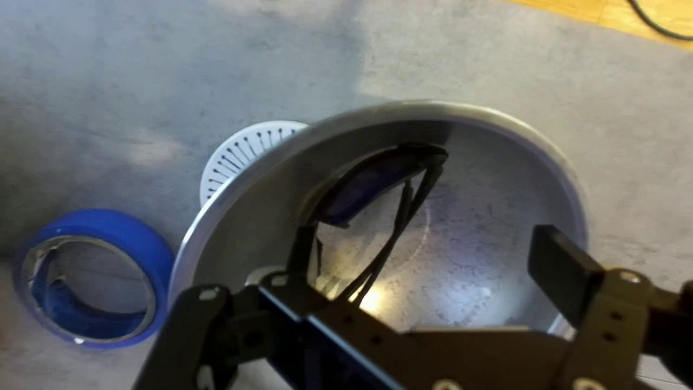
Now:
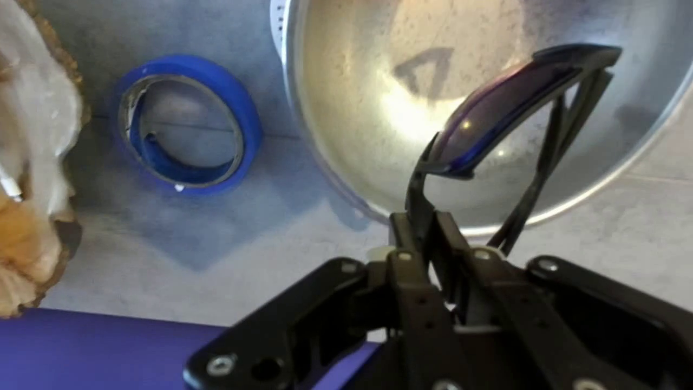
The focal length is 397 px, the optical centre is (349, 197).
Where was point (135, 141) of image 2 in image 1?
[37, 290]
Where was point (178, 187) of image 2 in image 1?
[78, 340]
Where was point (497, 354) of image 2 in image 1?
on the gripper
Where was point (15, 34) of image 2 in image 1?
out of view
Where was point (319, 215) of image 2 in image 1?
hidden
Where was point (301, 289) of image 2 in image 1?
on the gripper
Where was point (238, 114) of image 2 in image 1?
[154, 278]
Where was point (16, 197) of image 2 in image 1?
out of view
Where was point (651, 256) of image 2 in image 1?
out of view
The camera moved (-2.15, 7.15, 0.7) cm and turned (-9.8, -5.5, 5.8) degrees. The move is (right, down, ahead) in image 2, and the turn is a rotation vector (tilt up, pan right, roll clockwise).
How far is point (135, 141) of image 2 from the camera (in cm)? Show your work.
Match in image 1: (37, 290)
Lens distortion: small
Corrected for the turn = (37, 290) rotated by (9.8, 5.5, -5.8) degrees = (109, 243)
Shift in y = 243 - 141 = 102 px
Pixels from centre = 243 - 197 = 46 px
Depth = (focal length * move down - pixels from centre * move ahead) / shift = (397 * 7.15 - 46 * 0.7) / 102 = (2838.55 - 32.2) / 102 = 2806.35 / 102 = 27.5 cm
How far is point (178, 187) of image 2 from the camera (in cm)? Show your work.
Match in image 1: (78, 340)
Lens distortion: small
Corrected for the turn = (78, 340) rotated by (9.8, 5.5, -5.8) degrees = (152, 283)
Shift in y = 283 - 187 = 96 px
Pixels from centre = 283 - 197 = 86 px
Depth = (focal length * move down - pixels from centre * move ahead) / shift = (397 * 7.15 - 86 * 0.7) / 96 = (2838.55 - 60.2) / 96 = 2778.35 / 96 = 28.9 cm
